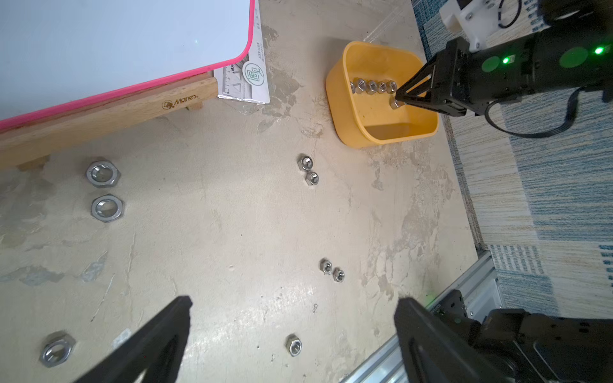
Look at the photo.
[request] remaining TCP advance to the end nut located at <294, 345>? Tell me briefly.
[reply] About 102 mm, forward only.
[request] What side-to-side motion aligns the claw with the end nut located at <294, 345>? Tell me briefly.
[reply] From here, 5 mm left.
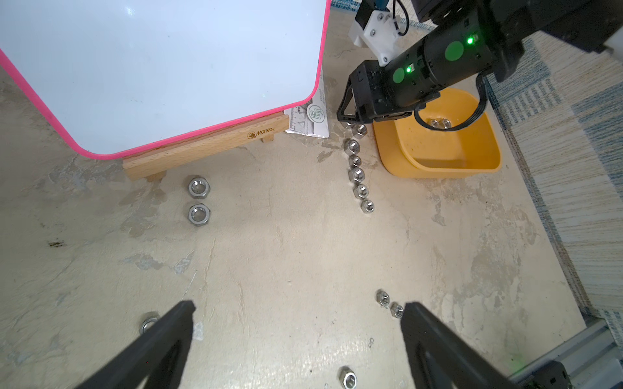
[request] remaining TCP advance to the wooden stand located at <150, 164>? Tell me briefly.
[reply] About 143 mm, forward only.
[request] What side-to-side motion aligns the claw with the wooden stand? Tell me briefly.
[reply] From here, 153 mm left.
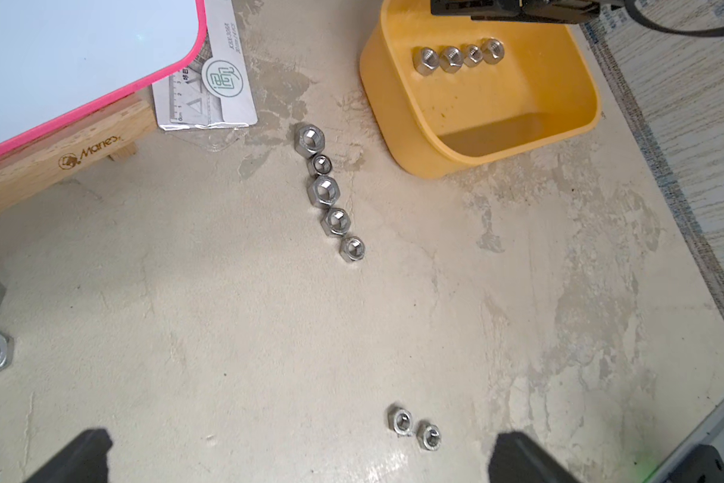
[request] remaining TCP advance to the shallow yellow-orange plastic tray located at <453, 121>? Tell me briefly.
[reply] About 345 mm, forward only.
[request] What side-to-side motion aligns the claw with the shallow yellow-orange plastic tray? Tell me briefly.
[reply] From here, 146 mm right.
